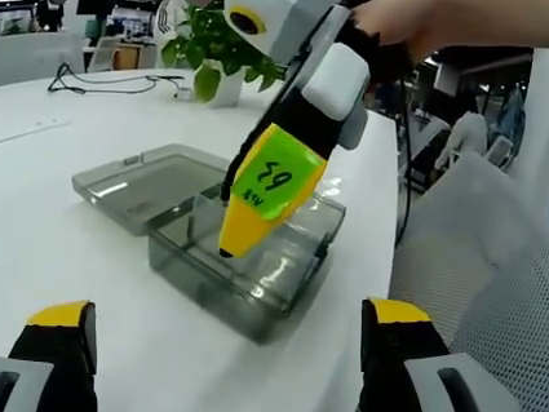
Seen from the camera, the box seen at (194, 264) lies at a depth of one hundred sixty-two millimetres.
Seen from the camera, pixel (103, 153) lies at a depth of three hundred twenty-six millimetres.
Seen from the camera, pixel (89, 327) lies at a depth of seventy-six millimetres.
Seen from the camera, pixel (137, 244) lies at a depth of two hundred thirteen millimetres.
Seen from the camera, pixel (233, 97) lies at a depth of seven hundred ten millimetres.
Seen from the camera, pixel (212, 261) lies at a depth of two hundred twenty-three millimetres.
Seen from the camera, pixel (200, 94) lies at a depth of six hundred twenty-one millimetres.
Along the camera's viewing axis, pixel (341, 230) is three hundred twenty-six millimetres out.
